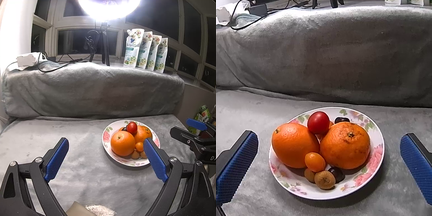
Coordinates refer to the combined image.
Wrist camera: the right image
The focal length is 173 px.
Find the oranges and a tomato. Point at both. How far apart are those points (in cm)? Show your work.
Oranges: pixel (295, 148), depth ≈ 21.6 cm
Tomato: pixel (318, 122), depth ≈ 23.5 cm
Difference across the image ≈ 4.5 cm
Depth difference = 23.5 - 21.6 = 1.9 cm
Straight-line distance = sqrt(difference across the image^2 + depth difference^2) = sqrt(4.5^2 + 1.9^2) = 4.9 cm
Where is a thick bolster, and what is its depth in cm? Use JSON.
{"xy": [354, 59], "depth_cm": 32.3}
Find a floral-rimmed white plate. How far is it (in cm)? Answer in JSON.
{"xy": [375, 159], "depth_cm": 22.1}
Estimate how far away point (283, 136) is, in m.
0.22
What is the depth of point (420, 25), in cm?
25.3
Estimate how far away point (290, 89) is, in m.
0.42
